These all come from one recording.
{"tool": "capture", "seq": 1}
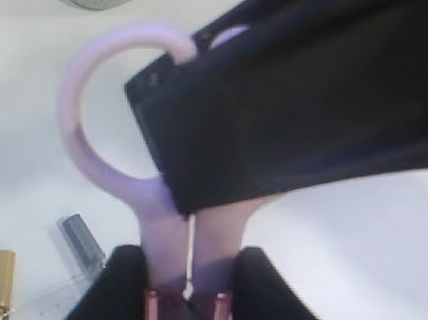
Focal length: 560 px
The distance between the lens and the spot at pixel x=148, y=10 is forty-seven centimetres.
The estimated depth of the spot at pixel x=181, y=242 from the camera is eleven centimetres.
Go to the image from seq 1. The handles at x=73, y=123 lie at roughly ten centimetres from the camera.
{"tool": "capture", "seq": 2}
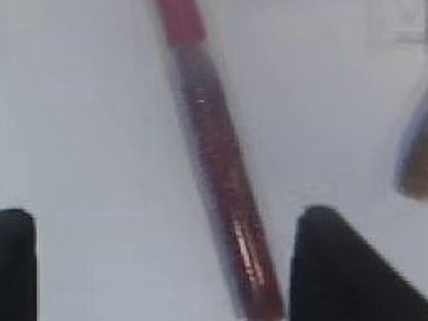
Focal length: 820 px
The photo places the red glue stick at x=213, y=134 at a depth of twenty-seven centimetres.
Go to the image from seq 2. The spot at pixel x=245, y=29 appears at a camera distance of twenty-eight centimetres.
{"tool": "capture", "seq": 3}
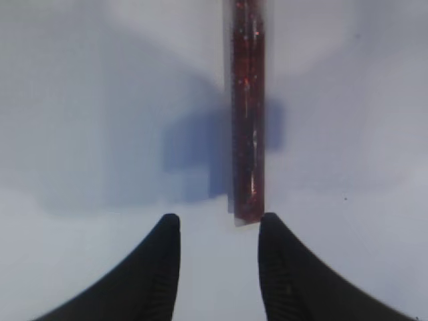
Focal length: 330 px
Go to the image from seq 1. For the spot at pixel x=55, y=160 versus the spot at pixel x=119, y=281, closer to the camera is the spot at pixel x=119, y=281.
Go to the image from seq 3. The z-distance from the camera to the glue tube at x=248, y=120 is fourteen centimetres.
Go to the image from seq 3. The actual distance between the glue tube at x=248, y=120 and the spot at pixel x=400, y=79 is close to eight centimetres.
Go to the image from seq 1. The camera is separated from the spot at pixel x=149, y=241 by eleven centimetres.
